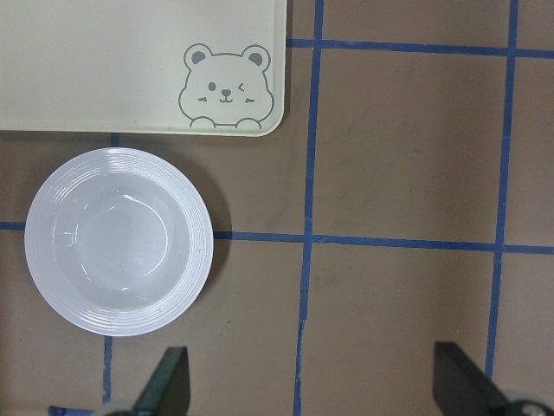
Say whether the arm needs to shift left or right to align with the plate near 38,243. left
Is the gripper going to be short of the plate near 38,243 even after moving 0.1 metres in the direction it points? yes
